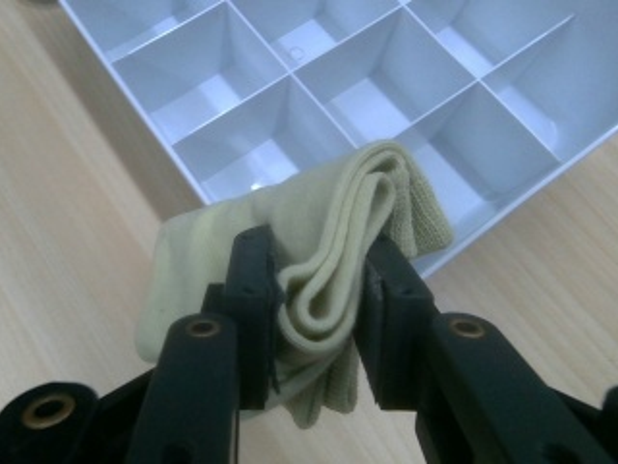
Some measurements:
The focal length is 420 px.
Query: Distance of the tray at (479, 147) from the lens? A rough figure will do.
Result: About 26 centimeters
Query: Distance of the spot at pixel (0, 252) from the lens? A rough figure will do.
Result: About 24 centimeters
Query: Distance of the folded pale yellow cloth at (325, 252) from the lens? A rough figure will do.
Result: About 8 centimeters
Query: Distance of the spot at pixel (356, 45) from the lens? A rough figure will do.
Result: About 25 centimeters
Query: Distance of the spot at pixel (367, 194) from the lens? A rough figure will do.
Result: About 9 centimeters
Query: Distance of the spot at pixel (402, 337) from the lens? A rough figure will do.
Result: About 7 centimeters
